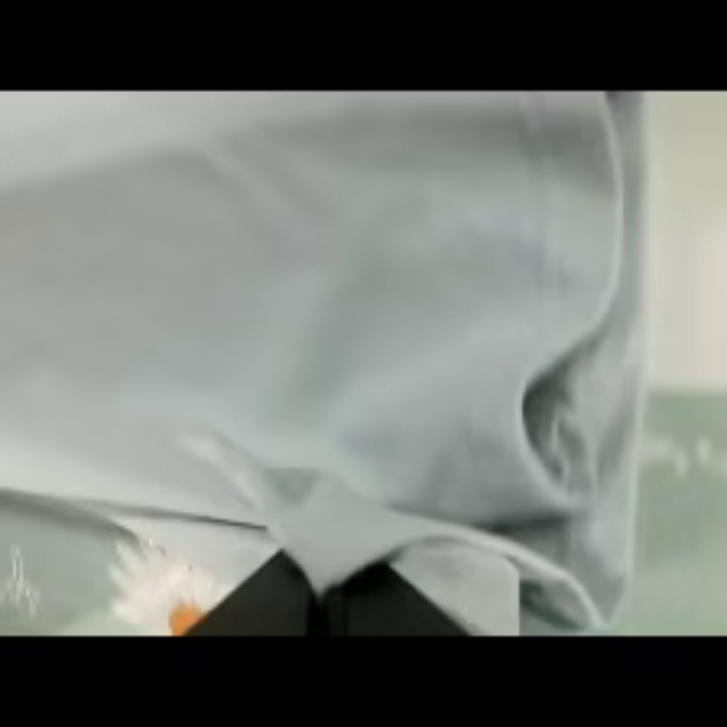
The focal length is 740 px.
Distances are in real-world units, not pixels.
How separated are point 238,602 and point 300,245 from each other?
0.483 ft

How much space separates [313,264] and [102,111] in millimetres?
98

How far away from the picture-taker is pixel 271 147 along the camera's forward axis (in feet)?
0.816

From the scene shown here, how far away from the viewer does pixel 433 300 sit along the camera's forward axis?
243 millimetres

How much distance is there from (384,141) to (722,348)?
0.376 ft

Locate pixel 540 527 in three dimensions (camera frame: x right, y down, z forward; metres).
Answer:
(0.077, 0.042, 0.254)

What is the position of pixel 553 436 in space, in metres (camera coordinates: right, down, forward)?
(0.077, 0.011, 0.242)

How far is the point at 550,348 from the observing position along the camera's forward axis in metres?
0.233

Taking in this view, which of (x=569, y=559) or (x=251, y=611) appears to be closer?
(x=251, y=611)

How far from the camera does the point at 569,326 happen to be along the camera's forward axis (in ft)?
0.748

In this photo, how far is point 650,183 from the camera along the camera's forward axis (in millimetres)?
199

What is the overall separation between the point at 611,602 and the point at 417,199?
0.148m

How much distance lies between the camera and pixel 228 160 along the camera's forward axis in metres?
0.257

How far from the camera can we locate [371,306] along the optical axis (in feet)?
0.831

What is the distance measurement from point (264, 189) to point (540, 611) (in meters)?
0.175

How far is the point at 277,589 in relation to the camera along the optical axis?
0.496ft

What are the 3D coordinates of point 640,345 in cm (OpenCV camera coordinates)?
(9.5, -1.7, 21.9)

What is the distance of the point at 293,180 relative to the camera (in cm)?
25.0

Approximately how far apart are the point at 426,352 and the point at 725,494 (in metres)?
0.098

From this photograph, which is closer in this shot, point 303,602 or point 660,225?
point 303,602
